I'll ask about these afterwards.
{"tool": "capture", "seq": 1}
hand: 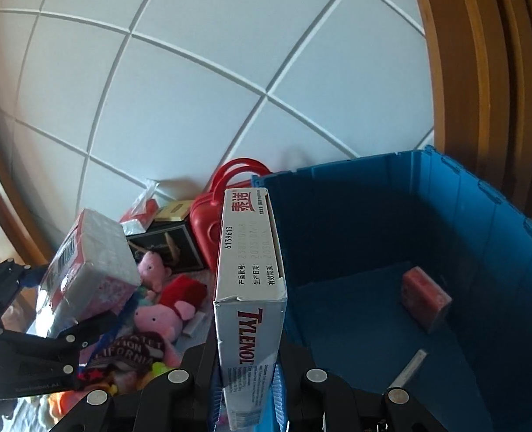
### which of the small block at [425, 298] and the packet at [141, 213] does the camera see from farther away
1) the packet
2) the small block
1)

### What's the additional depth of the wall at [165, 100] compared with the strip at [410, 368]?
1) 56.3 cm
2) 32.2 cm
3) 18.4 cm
2)

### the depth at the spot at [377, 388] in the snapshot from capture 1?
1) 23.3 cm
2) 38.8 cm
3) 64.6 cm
2)

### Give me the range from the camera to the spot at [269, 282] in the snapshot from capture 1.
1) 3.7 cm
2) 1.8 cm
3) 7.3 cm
3)

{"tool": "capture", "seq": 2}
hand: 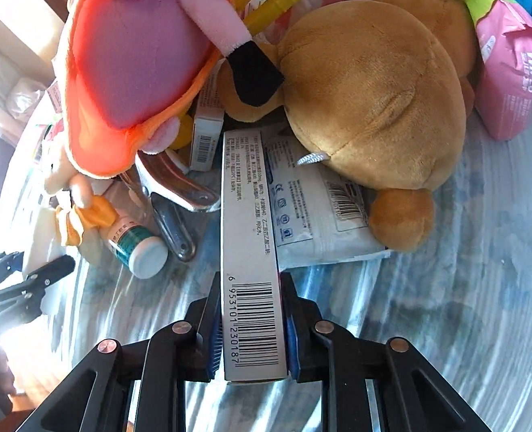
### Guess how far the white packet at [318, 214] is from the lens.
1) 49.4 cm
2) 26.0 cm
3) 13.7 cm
3)

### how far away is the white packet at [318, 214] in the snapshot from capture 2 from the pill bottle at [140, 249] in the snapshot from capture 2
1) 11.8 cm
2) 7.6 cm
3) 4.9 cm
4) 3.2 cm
1)

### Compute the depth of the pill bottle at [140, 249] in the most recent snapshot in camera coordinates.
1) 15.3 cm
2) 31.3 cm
1)

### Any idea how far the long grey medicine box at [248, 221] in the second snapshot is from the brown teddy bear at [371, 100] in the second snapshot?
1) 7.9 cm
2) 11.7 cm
1)

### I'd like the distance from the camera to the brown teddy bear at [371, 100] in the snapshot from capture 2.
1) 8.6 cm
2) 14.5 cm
1)

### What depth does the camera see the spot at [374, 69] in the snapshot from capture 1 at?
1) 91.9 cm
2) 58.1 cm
2)

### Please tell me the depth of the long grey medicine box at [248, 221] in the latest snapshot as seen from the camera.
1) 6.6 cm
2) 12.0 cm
2)

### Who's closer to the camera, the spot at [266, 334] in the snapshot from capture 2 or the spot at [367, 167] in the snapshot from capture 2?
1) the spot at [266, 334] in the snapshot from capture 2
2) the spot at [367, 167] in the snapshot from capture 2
1)

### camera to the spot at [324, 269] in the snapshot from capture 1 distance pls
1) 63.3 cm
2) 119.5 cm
1)

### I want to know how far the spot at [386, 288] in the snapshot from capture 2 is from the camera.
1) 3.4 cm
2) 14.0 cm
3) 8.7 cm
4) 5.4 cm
2)

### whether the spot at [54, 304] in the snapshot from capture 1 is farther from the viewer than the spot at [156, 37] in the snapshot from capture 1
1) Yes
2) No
2)

